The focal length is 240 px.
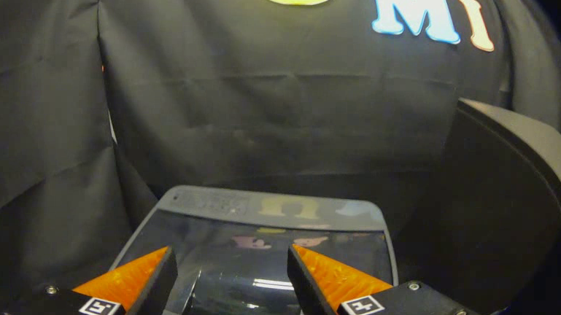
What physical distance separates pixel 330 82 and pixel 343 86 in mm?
44

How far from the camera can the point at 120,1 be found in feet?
1.430

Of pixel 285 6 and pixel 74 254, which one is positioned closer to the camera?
pixel 74 254

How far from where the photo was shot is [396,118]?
76.8cm

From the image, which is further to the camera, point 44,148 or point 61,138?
point 61,138

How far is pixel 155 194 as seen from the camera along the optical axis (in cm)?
75.0

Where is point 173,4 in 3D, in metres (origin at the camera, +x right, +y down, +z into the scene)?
(-0.293, -0.532, 0.524)

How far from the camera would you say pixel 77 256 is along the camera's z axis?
0.445 meters

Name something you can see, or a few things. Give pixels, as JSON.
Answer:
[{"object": "washing machine", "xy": [254, 289]}]

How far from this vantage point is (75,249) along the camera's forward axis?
444 mm

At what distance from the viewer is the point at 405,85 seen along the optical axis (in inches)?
28.26

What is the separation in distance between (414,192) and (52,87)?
128.0 centimetres

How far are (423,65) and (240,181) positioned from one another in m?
0.805

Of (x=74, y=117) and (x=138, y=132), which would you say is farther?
(x=138, y=132)

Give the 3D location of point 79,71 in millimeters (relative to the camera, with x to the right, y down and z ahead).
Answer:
(-515, -264, 422)

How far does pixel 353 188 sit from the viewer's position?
860mm

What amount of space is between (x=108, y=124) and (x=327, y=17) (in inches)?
30.62

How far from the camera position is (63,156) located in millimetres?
428
